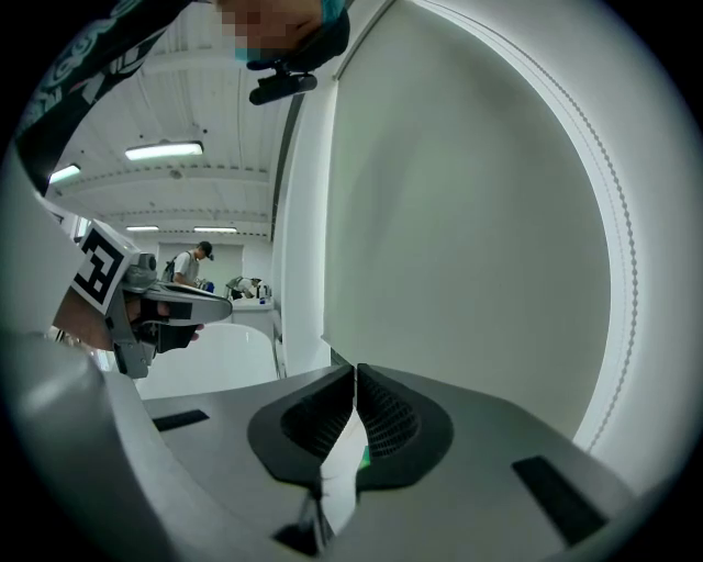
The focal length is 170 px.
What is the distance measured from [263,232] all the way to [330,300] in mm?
6312

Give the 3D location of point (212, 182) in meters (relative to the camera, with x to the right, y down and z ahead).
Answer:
(-2.800, -1.940, 2.449)

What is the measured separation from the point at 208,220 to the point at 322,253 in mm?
5196

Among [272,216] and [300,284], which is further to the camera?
[272,216]

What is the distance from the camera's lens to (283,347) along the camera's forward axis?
73.6cm

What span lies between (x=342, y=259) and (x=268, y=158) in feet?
9.116

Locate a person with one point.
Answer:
(187, 266)

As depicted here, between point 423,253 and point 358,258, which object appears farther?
point 358,258

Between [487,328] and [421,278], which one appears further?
[421,278]

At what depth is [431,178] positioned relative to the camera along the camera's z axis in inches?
10.01

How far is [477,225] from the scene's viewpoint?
0.187 m

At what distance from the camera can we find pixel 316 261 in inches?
29.49

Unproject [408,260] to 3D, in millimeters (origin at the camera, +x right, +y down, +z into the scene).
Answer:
(108, -36, 307)

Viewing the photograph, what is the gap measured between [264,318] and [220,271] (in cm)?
605.0

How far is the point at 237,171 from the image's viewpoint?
2276 millimetres

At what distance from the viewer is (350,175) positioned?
0.550 metres

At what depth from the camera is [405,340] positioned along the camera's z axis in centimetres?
29.0

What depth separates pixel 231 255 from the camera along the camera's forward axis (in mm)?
5871
